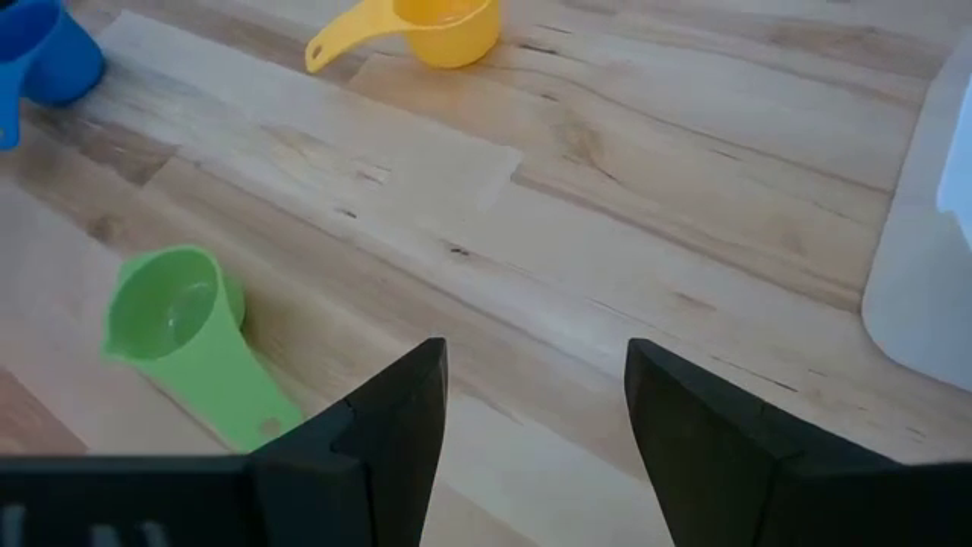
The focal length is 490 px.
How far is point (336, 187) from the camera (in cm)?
31.1
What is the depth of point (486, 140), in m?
0.306
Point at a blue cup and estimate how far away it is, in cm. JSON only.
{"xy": [52, 60], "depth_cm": 37.3}
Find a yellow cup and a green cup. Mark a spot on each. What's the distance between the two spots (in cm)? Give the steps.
Yellow cup: pixel (450, 28), depth ≈ 30.2 cm
Green cup: pixel (173, 318), depth ≈ 28.0 cm
Offset in the image plane ≈ 23.6 cm
Depth offset = 30.2 - 28.0 = 2.2 cm
Distance = √(offset in the image plane² + depth offset²) = √(23.6² + 2.2²) = 23.7 cm
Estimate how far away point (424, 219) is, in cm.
28.9
